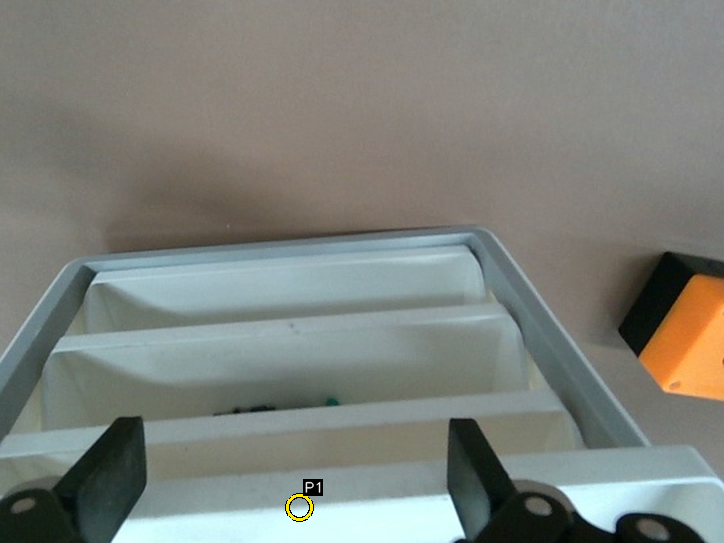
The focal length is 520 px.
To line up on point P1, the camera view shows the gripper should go down.
